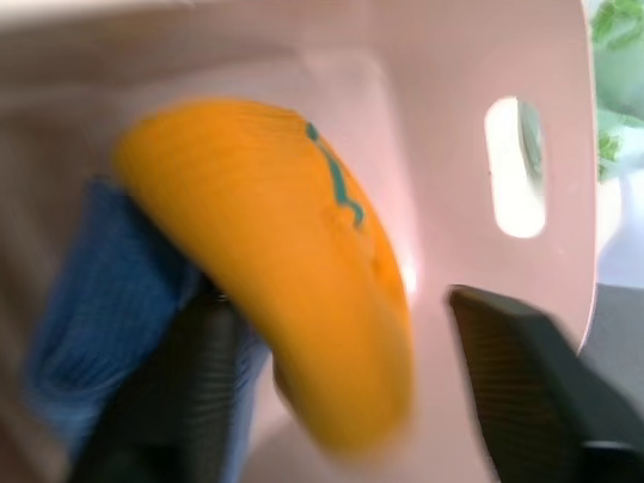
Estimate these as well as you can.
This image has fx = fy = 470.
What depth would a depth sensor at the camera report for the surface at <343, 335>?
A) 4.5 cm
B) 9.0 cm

B)

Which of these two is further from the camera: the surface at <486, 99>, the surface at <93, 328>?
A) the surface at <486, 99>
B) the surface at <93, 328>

A)

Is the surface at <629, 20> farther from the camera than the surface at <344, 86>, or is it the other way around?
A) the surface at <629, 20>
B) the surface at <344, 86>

A)

